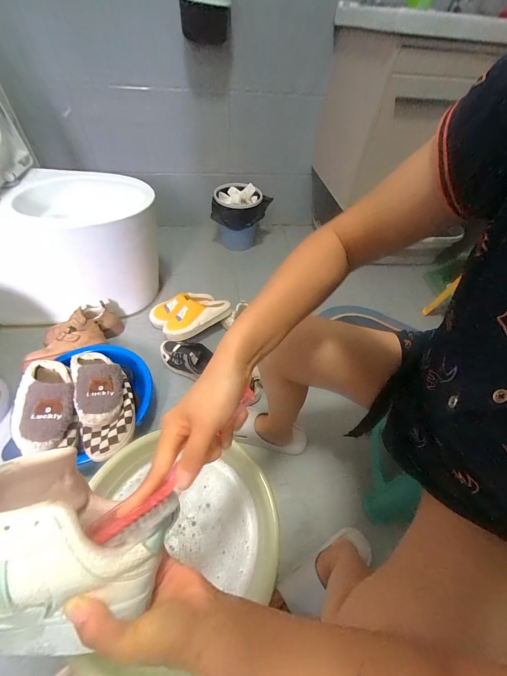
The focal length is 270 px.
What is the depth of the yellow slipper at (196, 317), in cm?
94.7
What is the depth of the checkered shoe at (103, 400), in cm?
68.1
